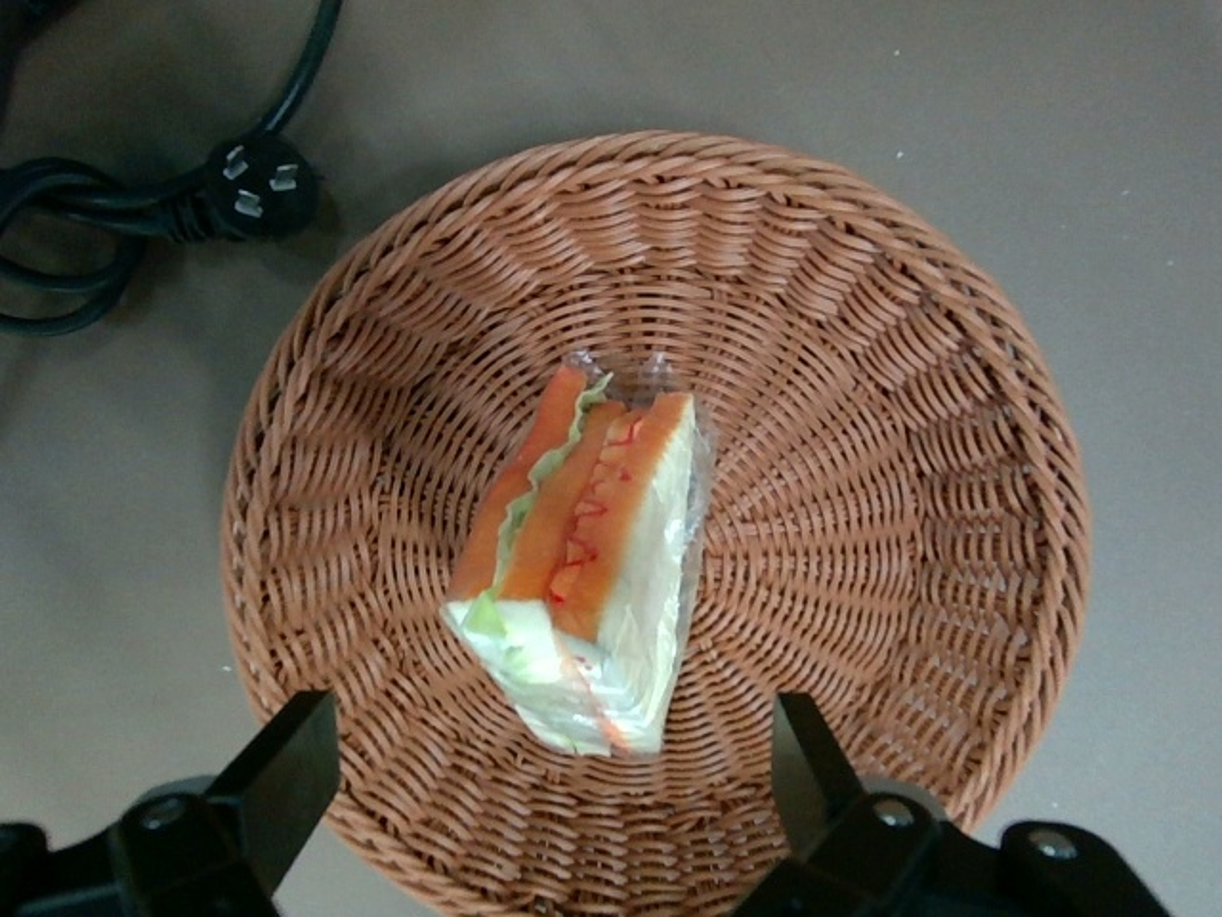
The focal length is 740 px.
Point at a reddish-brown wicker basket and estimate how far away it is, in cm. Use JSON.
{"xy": [900, 440], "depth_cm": 28.2}
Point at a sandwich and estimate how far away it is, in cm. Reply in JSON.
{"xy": [583, 562], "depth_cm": 18.2}
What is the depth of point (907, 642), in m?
0.293
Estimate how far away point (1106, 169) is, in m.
0.280
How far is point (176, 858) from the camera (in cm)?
9.5
